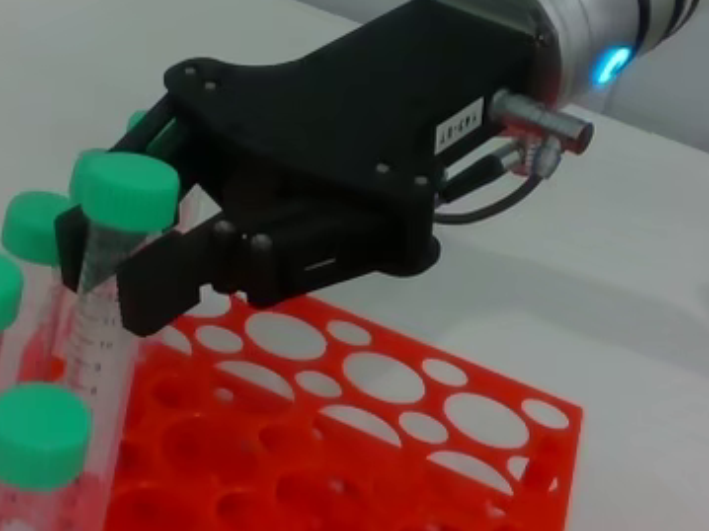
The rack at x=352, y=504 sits 35.4 cm from the camera.
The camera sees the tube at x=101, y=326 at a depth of 28.4 cm.
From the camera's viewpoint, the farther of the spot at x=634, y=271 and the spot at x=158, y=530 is the spot at x=634, y=271.
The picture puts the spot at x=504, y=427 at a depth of 50.4 cm.
